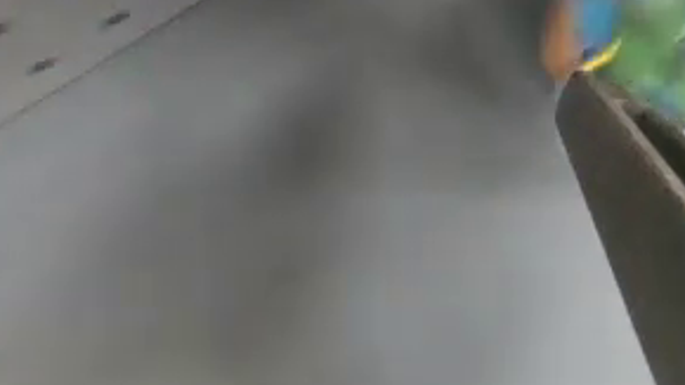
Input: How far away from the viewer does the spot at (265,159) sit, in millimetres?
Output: 210 millimetres.
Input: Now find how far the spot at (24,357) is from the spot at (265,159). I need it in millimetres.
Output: 85 millimetres.
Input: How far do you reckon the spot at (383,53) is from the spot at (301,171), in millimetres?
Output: 40 millimetres.
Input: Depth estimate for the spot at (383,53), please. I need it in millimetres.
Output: 214 millimetres.
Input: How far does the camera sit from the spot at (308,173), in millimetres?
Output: 207 millimetres.
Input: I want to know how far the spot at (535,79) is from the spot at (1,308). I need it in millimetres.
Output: 157 millimetres.
